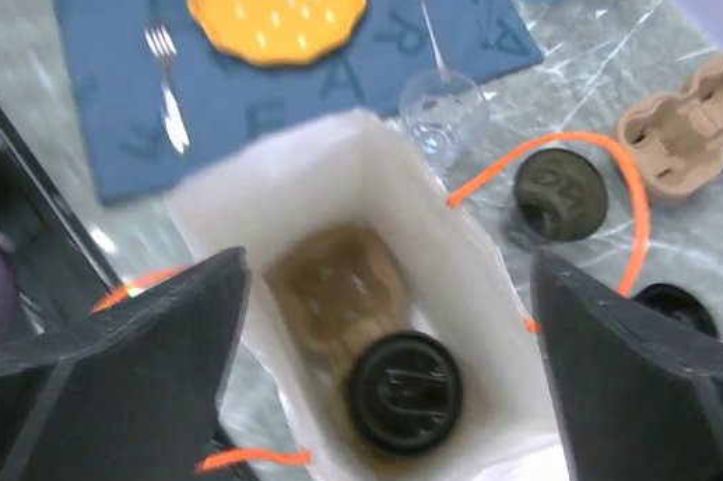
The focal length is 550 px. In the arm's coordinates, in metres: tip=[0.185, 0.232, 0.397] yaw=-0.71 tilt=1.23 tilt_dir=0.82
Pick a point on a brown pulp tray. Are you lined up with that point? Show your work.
Brown pulp tray: at (327, 283)
Spot straight below the gripper: (367, 349)
Gap right in the image ≈ -0.038 m
Gap up in the image ≈ 0.069 m
Image right, in the arm's axes = (cos(yaw), sin(yaw)) = (cos(-0.71), sin(-0.71)) = (0.758, -0.652)
Image up, in the arm's axes = (-sin(yaw), cos(yaw)) = (0.652, 0.758)
Move = gap right * image right + gap up * image up = -0.038 * (0.758, -0.652) + 0.069 * (0.652, 0.758) = (0.016, 0.077) m
Goal = tip + move = (0.185, 0.232) + (0.016, 0.077) = (0.201, 0.309) m
Length of the move = sqrt(0.016^2 + 0.077^2) = 0.079 m
Lined up (within 0.02 m)? 0.079 >= 0.02, so no
